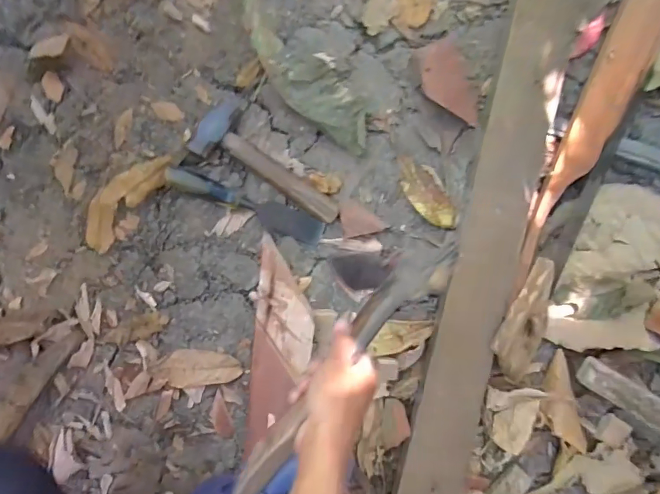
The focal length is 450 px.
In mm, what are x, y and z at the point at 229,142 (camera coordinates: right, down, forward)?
(-144, -150, 645)

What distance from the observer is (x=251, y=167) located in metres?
0.664

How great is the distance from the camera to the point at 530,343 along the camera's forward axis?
0.697 m

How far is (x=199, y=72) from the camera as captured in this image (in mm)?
663

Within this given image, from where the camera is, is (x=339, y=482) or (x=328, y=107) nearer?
(x=339, y=482)

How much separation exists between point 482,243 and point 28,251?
2.134ft

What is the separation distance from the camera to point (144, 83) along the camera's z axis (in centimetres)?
65.0

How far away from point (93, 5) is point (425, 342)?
0.690m

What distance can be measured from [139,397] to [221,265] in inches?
8.96

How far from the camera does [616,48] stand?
2.243 feet

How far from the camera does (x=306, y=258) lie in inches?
27.51

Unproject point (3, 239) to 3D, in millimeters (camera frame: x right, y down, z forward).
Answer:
(-465, -10, 642)

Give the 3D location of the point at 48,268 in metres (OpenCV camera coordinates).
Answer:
(-0.406, 0.031, 0.650)

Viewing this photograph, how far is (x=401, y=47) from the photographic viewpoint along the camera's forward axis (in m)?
0.693

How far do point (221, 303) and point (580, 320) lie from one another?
22.51 inches

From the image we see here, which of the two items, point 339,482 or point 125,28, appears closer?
point 339,482

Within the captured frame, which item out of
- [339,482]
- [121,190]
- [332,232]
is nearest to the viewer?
[339,482]

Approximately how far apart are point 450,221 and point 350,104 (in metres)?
0.237

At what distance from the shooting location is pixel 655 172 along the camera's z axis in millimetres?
751

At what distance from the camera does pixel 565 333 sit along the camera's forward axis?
722mm

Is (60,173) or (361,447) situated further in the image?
(361,447)

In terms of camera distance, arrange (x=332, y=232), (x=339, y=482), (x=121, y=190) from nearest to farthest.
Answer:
1. (x=339, y=482)
2. (x=121, y=190)
3. (x=332, y=232)

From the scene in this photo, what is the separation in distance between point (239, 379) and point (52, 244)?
334 millimetres
